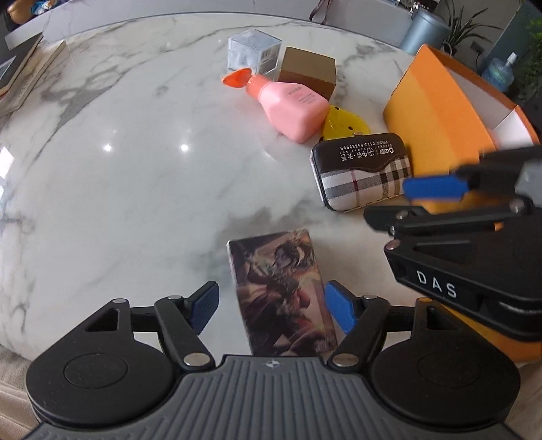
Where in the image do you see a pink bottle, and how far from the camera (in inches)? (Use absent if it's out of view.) (291, 105), 8 in
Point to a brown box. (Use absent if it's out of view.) (309, 70)
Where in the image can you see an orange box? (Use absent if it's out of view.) (437, 112)
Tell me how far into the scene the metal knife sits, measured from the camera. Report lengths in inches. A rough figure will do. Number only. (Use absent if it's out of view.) absent
